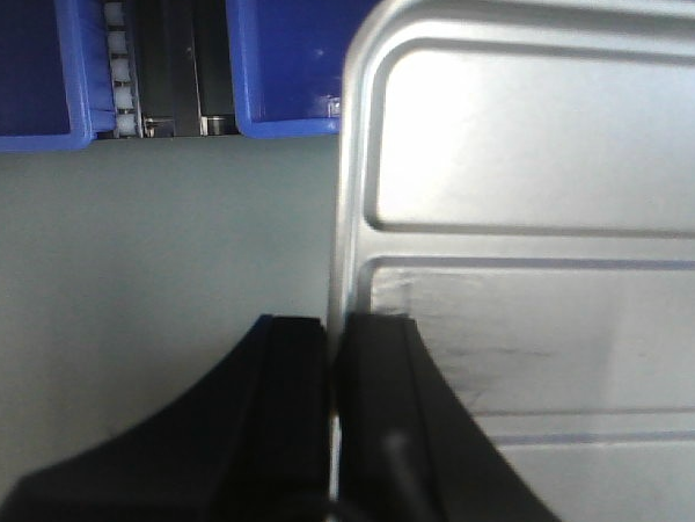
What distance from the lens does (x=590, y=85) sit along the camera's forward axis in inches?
4.87

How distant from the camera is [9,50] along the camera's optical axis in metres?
0.796

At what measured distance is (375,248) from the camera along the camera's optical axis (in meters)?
0.127

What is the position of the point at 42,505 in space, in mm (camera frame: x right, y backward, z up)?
(-29, -56, -24)

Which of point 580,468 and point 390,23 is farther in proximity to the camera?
point 580,468

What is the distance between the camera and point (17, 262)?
90.4 centimetres

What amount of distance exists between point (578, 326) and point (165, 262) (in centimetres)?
85.8

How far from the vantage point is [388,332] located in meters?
0.109

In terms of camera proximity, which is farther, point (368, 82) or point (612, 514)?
point (612, 514)

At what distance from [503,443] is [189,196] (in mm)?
834

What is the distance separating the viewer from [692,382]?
0.149 metres

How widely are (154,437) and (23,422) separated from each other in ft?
3.359

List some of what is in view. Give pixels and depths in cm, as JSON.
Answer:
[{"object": "tray", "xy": [525, 214], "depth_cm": 13.0}]

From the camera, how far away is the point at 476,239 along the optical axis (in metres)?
0.130

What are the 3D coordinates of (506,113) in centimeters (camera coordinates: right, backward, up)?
(3.4, -12.3, 3.2)

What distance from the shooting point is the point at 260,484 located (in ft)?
0.249

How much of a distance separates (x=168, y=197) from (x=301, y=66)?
298 mm

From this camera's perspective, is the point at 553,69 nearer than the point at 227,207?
Yes
